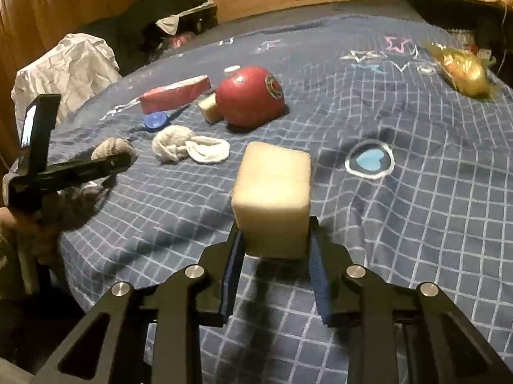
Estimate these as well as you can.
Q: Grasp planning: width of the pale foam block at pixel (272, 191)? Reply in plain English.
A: For the pale foam block at pixel (272, 191), the width is 3 cm.
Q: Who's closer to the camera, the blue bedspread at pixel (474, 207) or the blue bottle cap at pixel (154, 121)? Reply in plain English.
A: When the blue bedspread at pixel (474, 207) and the blue bottle cap at pixel (154, 121) are compared by distance to the camera, the closer is the blue bedspread.
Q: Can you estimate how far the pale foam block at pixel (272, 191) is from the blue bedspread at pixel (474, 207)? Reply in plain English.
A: The distance separating the blue bedspread at pixel (474, 207) and the pale foam block at pixel (272, 191) is roughly 12 cm.
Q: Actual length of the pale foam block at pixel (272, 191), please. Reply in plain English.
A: Tip to tip, the pale foam block at pixel (272, 191) measures about 5 cm.
